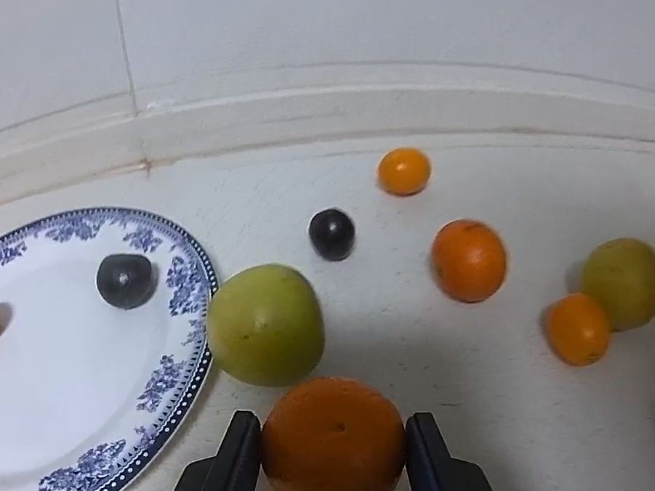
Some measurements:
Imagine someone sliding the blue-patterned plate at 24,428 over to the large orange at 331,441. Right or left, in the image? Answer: right
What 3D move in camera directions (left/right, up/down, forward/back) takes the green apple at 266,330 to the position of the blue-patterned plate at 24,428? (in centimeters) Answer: 11.7 centimeters left / 4.7 centimeters down / 0.4 centimeters forward
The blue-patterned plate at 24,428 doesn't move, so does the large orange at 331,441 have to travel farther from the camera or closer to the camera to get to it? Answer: farther
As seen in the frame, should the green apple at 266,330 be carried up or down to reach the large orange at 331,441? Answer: down
